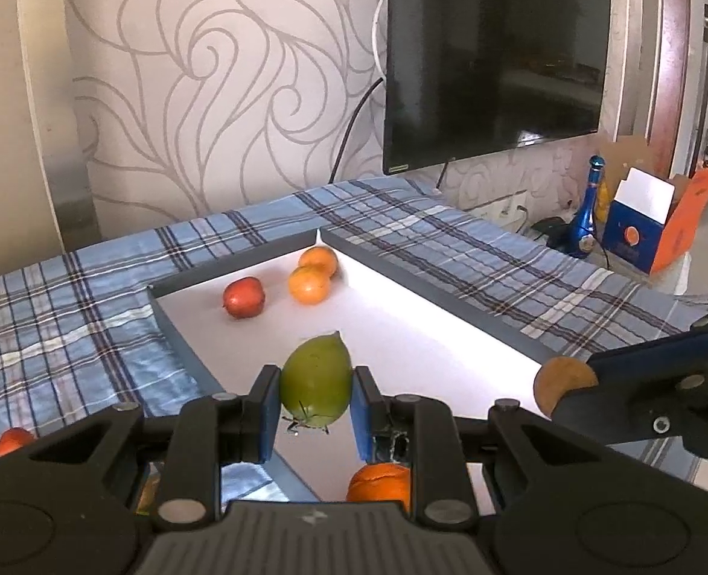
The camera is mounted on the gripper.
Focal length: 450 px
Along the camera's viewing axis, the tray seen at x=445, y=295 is 32.9 cm out.
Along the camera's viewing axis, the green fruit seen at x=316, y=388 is 14.7 cm out.
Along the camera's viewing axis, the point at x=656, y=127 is 182.3 cm out.
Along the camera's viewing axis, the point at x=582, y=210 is 121.8 cm out.
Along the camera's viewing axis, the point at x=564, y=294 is 40.9 cm out.
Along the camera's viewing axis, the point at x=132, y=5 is 43.5 cm out.
